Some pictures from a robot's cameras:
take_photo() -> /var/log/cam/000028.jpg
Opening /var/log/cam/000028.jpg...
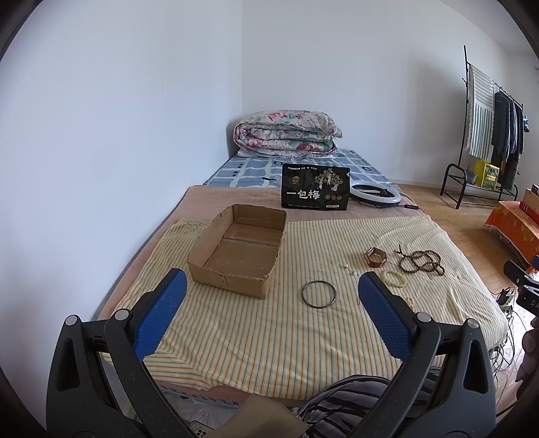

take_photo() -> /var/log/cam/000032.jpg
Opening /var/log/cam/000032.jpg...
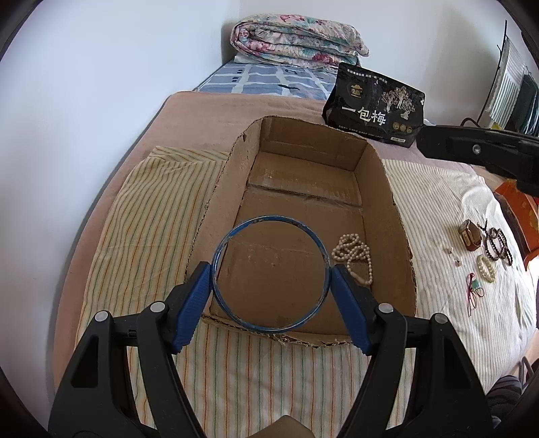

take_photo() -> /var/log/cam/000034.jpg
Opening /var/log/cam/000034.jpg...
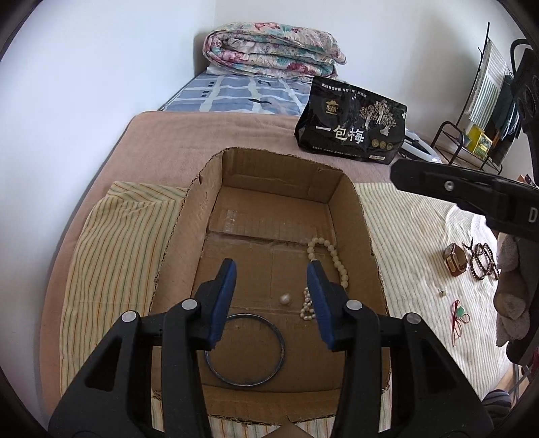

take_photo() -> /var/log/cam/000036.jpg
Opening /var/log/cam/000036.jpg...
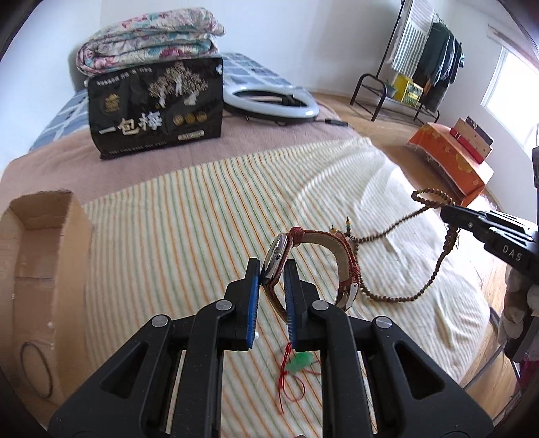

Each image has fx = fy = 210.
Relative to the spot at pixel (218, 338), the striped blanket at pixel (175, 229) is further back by 6 inches.
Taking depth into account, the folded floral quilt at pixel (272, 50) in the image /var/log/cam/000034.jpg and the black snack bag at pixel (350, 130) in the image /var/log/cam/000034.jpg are 31 inches apart.
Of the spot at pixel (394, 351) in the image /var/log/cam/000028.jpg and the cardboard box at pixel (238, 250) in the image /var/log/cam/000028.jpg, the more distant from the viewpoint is the cardboard box at pixel (238, 250) in the image /var/log/cam/000028.jpg.
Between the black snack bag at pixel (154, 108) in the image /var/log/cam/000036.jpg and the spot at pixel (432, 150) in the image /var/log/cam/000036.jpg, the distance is 68 inches.
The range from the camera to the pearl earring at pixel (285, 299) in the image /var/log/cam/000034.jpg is 7 inches.
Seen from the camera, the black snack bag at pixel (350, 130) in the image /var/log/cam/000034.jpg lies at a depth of 14 inches.
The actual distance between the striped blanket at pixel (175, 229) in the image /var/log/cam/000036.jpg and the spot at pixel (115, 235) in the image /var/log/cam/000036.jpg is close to 3 inches.
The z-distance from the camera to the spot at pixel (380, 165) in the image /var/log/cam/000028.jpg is 73 inches.
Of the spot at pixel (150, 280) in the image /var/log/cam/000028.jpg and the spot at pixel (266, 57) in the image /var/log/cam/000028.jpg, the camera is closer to the spot at pixel (150, 280) in the image /var/log/cam/000028.jpg.
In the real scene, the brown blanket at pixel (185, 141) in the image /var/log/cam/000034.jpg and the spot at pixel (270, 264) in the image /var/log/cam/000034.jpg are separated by 11 inches, point to point.
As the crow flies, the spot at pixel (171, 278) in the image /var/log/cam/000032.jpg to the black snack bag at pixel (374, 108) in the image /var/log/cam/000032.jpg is 18 inches.
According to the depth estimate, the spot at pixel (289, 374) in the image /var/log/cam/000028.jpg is 10 inches from the camera.
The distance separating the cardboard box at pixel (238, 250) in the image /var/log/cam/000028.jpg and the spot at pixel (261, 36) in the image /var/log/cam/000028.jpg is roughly 73 inches.
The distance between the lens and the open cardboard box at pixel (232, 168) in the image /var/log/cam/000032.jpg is 8 inches.
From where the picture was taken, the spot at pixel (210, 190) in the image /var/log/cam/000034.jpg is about 9 inches away.
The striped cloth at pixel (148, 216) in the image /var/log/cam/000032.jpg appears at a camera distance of 9 inches.
